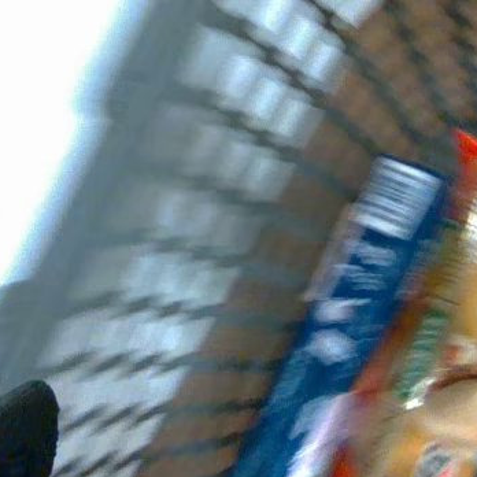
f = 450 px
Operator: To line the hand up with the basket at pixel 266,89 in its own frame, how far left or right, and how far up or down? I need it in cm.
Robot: 1.9 centimeters left; 4.5 centimeters up
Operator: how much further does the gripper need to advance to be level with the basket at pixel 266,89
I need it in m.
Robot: About 0.168 meters
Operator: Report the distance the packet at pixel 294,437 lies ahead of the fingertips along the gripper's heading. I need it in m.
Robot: About 0.142 meters
